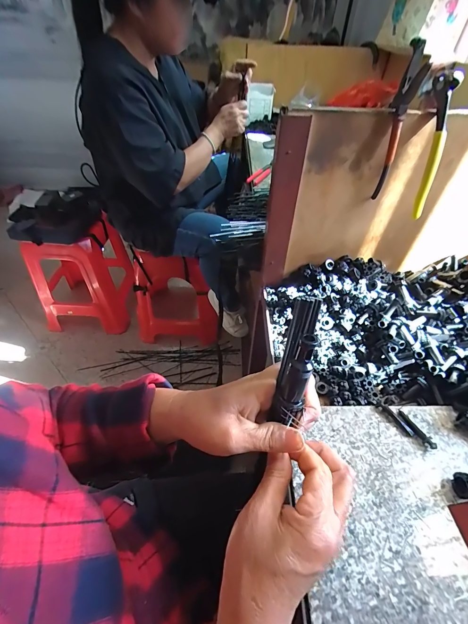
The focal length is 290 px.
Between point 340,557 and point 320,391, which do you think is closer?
point 340,557

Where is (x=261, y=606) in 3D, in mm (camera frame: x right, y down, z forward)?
(17, 181, 179)

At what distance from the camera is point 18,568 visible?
0.175 m

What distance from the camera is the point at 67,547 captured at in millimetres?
201

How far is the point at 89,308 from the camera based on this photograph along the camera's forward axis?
56.59 inches

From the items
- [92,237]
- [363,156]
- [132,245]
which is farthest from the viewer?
[92,237]

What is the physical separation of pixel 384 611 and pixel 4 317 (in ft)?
6.531

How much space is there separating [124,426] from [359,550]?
0.827 ft

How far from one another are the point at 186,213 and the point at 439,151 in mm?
730

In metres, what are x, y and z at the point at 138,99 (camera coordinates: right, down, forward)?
(-0.244, -0.542, 0.744)

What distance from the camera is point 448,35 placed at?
988 millimetres

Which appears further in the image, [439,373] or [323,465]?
[439,373]

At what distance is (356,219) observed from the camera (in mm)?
464

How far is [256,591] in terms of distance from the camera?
0.181 m

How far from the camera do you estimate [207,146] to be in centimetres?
88.2

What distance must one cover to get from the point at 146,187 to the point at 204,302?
22.22 inches

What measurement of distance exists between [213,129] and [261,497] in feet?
3.229

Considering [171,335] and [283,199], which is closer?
[283,199]

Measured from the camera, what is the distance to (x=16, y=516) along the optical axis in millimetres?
190

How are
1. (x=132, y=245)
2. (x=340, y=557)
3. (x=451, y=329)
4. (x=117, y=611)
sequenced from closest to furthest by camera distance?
(x=117, y=611)
(x=340, y=557)
(x=451, y=329)
(x=132, y=245)

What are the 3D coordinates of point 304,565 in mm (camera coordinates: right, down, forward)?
(44, 159, 183)

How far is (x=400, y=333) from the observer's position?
432 millimetres

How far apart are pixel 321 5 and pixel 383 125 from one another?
94.03 inches
